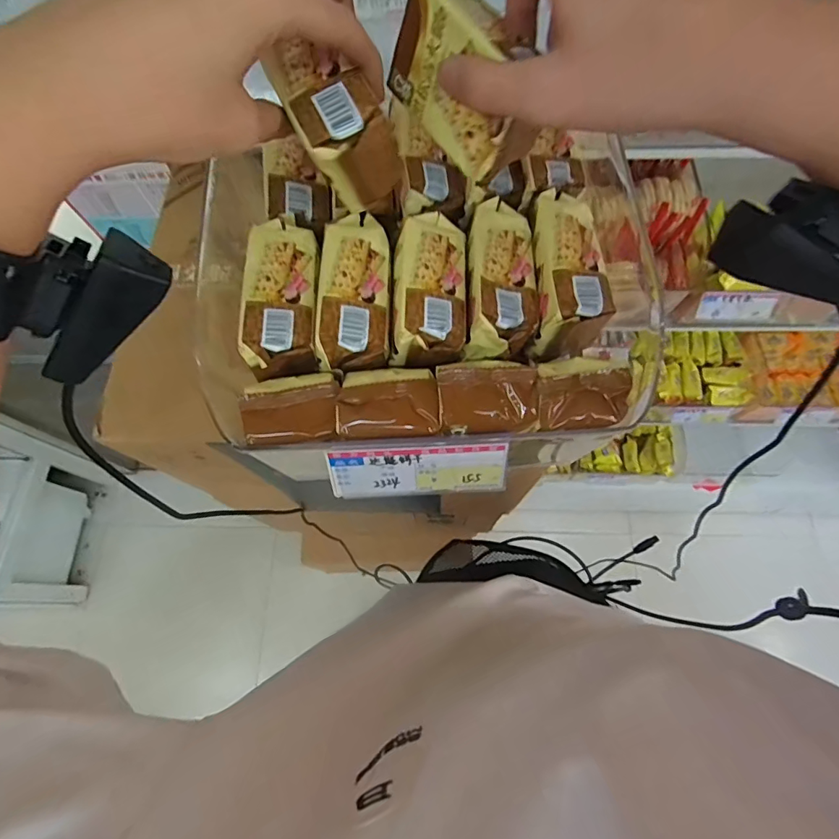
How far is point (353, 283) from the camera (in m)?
0.282
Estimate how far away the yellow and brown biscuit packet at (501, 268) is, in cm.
30.5
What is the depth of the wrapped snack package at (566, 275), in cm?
30.3
